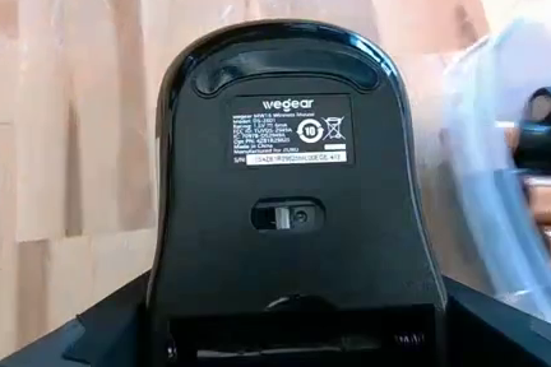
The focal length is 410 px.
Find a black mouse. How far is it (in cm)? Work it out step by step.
Pixel: (297, 201)
Endpoints: (160, 232), (425, 230)
Size in pixels = √((425 - 160)² + (232 - 230)²) = 265 px
Physical size ≈ 5.1 cm
Distance = focal length · physical size / size in pixels = 410 · 5.1 / 265 = 7.9 cm
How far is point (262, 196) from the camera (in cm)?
8.0
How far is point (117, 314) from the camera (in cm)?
7.7
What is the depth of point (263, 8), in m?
0.154
